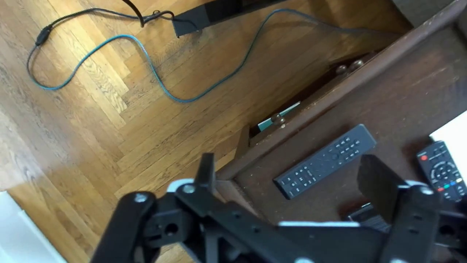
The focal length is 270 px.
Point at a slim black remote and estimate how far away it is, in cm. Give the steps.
Location: (324, 162)
Opposite edges: (281, 190), (370, 133)
Apparent size = √((370 − 281)² + (190 − 133)²) = 106 px
Real size ≈ 17.6 cm
Distance from the camera = focal length × real size / apparent size = 270 × 17.6 / 106 = 44.8 cm
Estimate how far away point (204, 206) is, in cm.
10.2
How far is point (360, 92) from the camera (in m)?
0.453
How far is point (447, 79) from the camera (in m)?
0.442
